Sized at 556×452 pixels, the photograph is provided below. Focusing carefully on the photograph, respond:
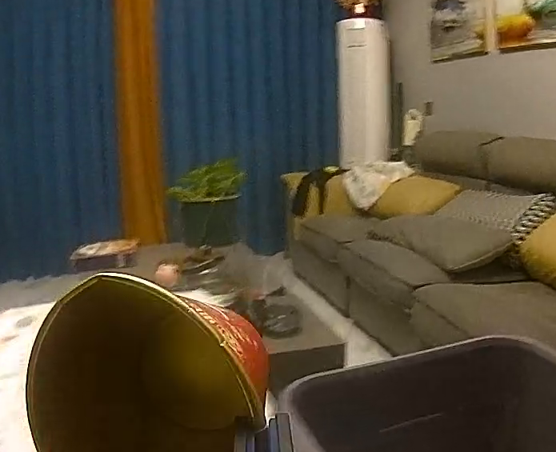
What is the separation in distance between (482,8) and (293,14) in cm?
141.2

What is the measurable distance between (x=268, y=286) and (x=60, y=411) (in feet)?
4.695

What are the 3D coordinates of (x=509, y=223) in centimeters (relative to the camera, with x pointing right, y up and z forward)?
(91.0, 3.8, 181.2)

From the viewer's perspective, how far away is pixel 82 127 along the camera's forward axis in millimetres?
3103

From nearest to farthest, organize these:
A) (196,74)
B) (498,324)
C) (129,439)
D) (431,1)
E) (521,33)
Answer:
(129,439), (498,324), (521,33), (431,1), (196,74)

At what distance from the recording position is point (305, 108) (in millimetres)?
3547

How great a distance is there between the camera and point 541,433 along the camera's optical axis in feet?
1.138

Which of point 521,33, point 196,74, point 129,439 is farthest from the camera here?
point 196,74

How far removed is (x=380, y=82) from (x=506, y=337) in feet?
10.364

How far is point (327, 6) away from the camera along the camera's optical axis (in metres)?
3.466

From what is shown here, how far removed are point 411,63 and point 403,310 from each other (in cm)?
224.1

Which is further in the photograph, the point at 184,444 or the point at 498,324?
the point at 498,324

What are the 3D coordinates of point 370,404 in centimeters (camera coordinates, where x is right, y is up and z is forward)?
(7.4, -13.8, 36.7)

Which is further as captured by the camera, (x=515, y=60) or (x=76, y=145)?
(x=76, y=145)

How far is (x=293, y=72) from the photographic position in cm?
347.9

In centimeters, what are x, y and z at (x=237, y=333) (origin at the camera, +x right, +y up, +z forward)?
(-1.1, -2.9, 13.1)

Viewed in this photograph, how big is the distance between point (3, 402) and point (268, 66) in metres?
3.295

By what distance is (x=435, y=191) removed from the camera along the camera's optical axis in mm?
2449

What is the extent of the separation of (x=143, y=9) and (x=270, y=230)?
1.838 m

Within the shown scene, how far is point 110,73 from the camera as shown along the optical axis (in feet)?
10.206

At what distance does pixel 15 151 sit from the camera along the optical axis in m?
2.977

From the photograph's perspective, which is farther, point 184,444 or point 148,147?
point 148,147

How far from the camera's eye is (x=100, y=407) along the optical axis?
136 millimetres
